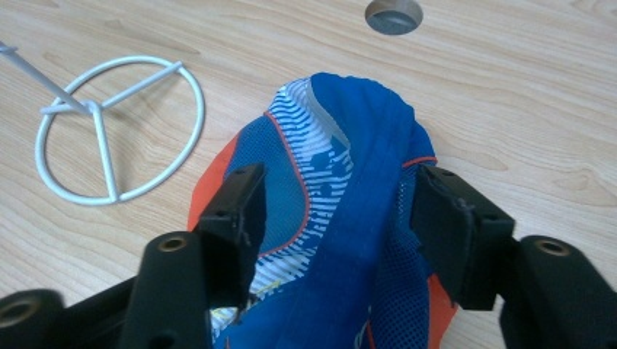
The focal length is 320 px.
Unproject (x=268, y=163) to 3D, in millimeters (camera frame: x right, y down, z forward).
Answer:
(-23, -7, 187)

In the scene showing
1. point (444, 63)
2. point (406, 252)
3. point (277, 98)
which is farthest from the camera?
point (444, 63)

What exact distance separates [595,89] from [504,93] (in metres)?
0.065

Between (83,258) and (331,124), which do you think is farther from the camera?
(83,258)

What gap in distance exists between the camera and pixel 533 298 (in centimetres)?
5.7

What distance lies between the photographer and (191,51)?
284 millimetres

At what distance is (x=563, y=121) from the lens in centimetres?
22.7

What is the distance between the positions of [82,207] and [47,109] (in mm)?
95

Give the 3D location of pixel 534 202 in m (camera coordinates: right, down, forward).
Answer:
(0.150, 0.018, 0.206)

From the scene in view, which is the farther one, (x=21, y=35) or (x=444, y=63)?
(x=21, y=35)

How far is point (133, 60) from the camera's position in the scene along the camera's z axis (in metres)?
0.279

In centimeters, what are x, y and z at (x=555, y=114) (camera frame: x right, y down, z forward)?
(18.1, -4.5, 22.9)

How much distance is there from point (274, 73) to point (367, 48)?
0.268 feet

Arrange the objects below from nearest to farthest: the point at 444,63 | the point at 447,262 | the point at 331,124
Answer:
the point at 447,262 < the point at 331,124 < the point at 444,63

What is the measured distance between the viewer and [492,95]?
240 mm

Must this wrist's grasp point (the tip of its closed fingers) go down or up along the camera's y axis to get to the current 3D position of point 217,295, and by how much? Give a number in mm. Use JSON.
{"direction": "down", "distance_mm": 22}

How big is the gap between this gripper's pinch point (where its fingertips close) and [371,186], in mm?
15

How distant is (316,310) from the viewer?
0.098 metres

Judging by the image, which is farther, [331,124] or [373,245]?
[331,124]

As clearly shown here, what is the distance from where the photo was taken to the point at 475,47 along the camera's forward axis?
10.18 inches

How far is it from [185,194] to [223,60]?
12.5cm

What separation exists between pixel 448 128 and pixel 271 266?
0.541 ft

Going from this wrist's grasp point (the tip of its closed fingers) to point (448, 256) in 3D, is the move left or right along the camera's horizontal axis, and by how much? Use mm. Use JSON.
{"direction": "right", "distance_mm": 28}

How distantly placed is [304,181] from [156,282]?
0.126 meters

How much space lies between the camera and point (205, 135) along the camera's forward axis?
247 millimetres

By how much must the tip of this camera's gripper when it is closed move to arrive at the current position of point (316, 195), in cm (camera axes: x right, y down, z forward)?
(-0.4, 0.3, 6.5)

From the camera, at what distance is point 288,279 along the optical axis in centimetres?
14.8
